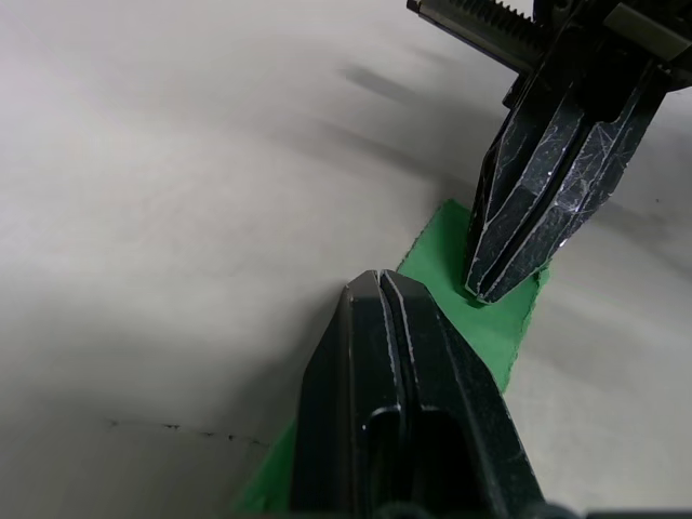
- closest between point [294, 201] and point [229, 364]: point [229, 364]
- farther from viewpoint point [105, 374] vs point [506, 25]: point [506, 25]
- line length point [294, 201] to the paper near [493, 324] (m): 0.062
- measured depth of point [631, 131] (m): 0.103
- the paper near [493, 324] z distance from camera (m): 0.105
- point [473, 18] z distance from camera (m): 0.124
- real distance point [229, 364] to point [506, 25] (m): 0.120
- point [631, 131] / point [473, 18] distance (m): 0.056
